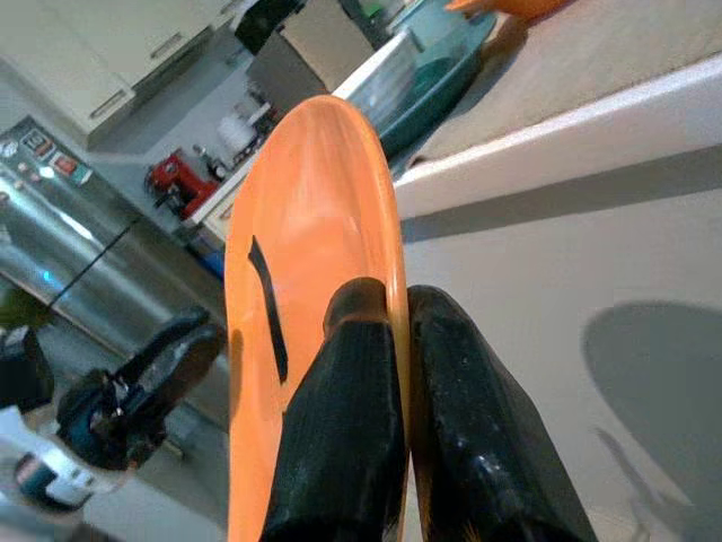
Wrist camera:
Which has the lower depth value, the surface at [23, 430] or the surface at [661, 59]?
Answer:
surface at [661, 59]
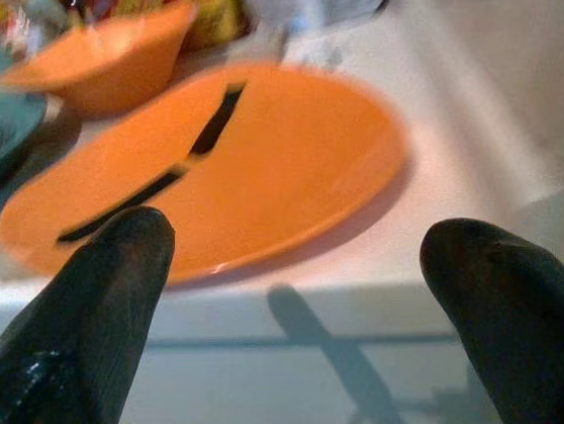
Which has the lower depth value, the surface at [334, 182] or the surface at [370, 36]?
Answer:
surface at [334, 182]
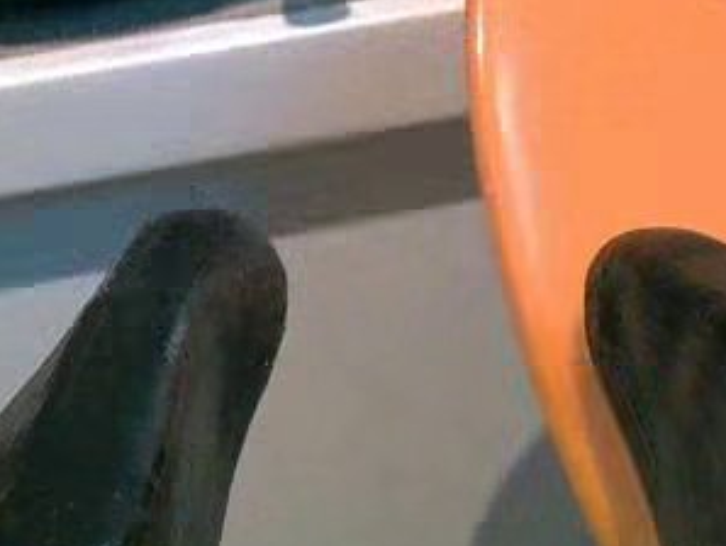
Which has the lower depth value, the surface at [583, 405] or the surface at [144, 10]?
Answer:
surface at [583, 405]
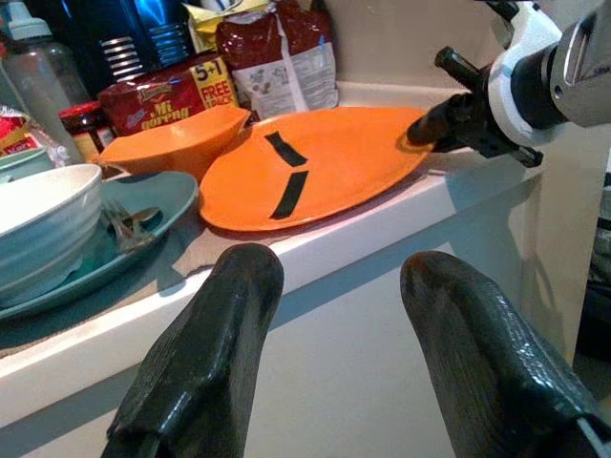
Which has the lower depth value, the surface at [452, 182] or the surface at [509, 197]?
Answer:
surface at [452, 182]
